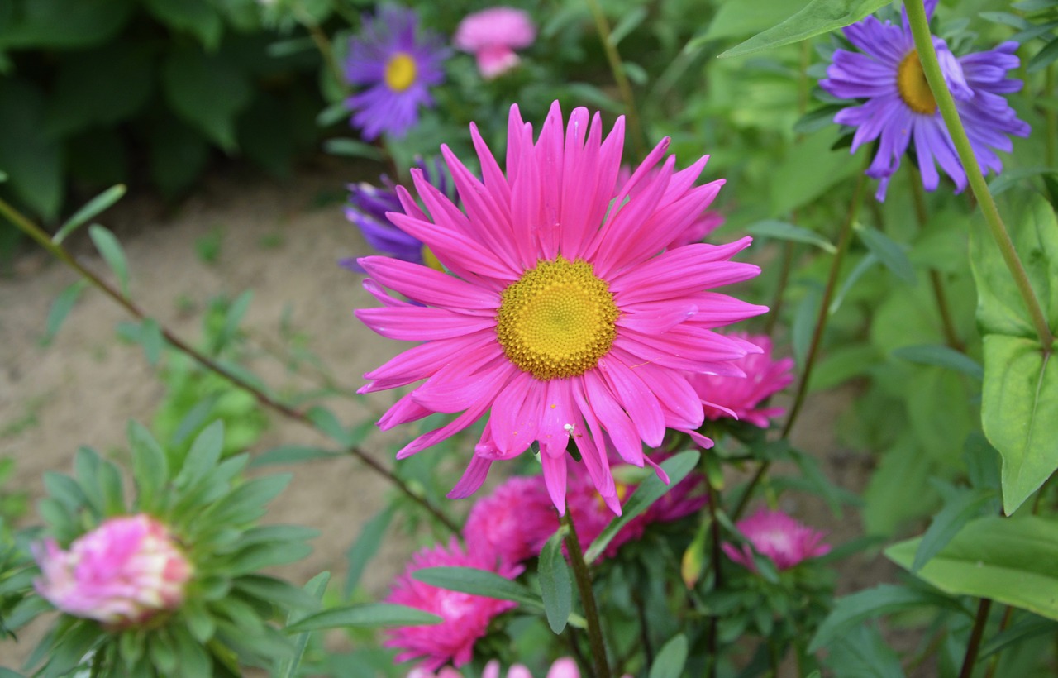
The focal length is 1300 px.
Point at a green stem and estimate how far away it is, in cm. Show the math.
Position in the image: (815, 337)
Edge pixels: (736, 518), (862, 173)
Size in pixels = √((862 - 736)² + (518 - 173)²) = 367 px
Real size ≈ 9.5 cm
Depth = focal length × real size / size in pixels = 1300 × 9.5 / 367 = 33.7 cm
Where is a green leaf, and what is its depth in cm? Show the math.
Position in the image: (874, 608)
Edge pixels: (819, 625), (956, 602)
Size in pixels = √((956 - 819)² + (625 - 602)²) = 139 px
Real size ≈ 3.3 cm
Depth = focal length × real size / size in pixels = 1300 × 3.3 / 139 = 30.9 cm
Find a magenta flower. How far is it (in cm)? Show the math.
Position in the image: (556, 303)
Edge pixels: (363, 391), (750, 239)
Size in pixels = √((750 - 363)² + (391 - 239)²) = 416 px
Real size ≈ 8.2 cm
Depth = focal length × real size / size in pixels = 1300 × 8.2 / 416 = 25.6 cm
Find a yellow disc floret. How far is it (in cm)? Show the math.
Position in the image: (556, 319)
Edge pixels: (510, 360), (604, 280)
Size in pixels = √((604 - 510)² + (360 - 280)²) = 123 px
Real size ≈ 2.5 cm
Depth = focal length × real size / size in pixels = 1300 × 2.5 / 123 = 26.4 cm
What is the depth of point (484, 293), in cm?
26.6
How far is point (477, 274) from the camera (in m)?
0.263
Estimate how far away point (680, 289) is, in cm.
25.3
